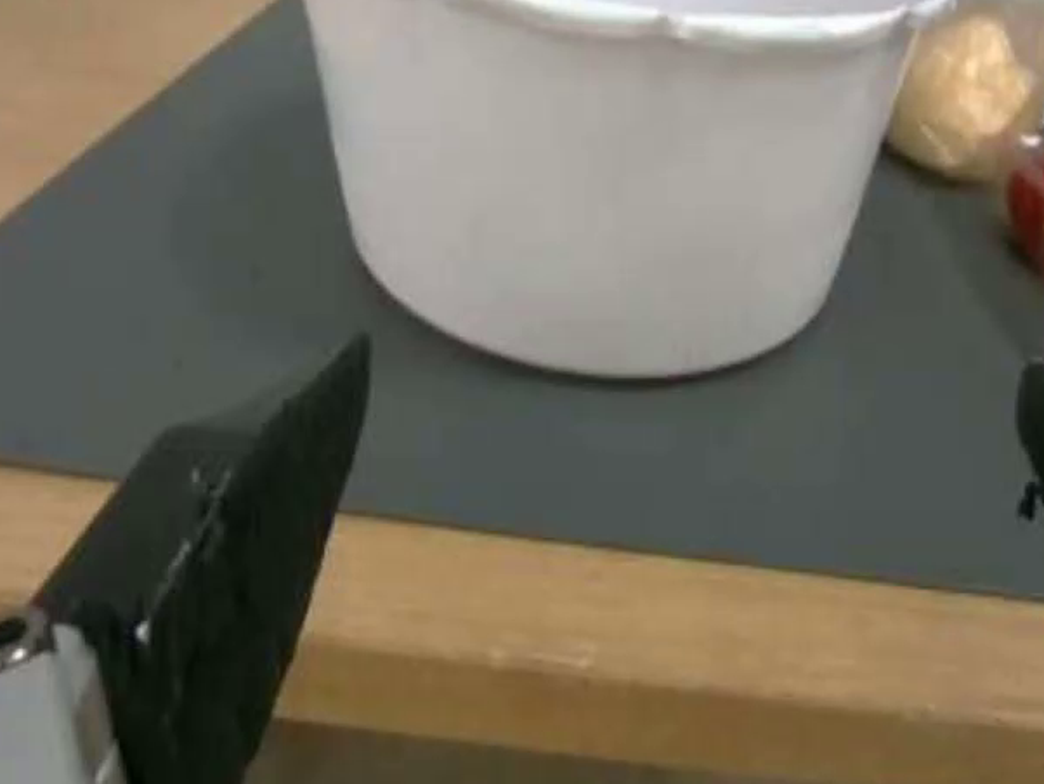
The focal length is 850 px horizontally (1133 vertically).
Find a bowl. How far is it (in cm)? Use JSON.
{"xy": [599, 127], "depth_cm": 21.9}
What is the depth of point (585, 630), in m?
0.205
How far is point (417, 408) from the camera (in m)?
0.252
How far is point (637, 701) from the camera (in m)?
0.200
